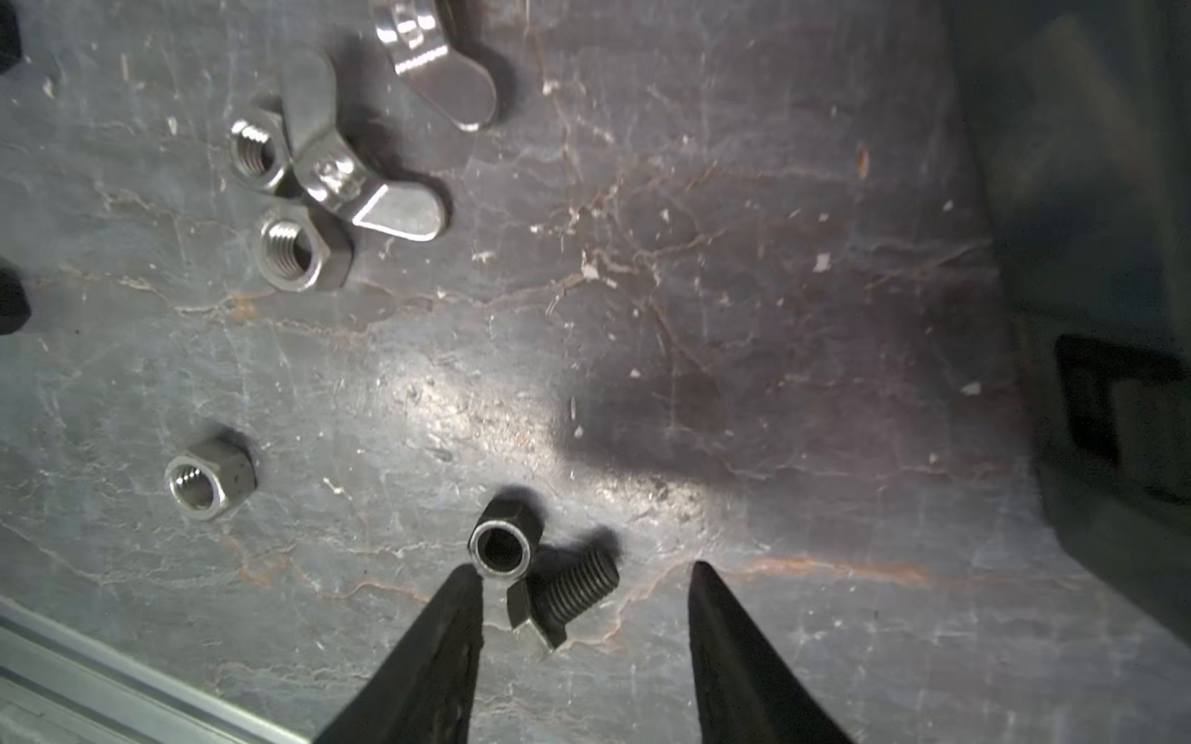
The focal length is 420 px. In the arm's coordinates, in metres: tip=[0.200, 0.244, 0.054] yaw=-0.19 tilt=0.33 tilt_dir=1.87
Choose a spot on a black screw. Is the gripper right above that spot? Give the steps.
Black screw: pixel (589, 580)
Spot straight below the gripper: (602, 496)
Offset right in the picture ≈ -0.003 m
Offset up in the picture ≈ -0.021 m
Picture right, in the arm's axes = (cos(yaw), sin(yaw)) = (cos(-0.19), sin(-0.19)) = (0.982, -0.189)
Picture up, in the arm's axes = (-sin(yaw), cos(yaw)) = (0.189, 0.982)
Move = offset right × picture right + offset up × picture up = -0.003 × (0.982, -0.189) + (-0.021) × (0.189, 0.982) = (-0.007, -0.020) m
New position = tip + move = (0.200, 0.244) + (-0.007, -0.020) = (0.193, 0.224) m
Distance to move = √((-0.007)² + (-0.020)²) = 0.021 m
Lined up (within 0.02 m)? 0.021 ≥ 0.02, so no
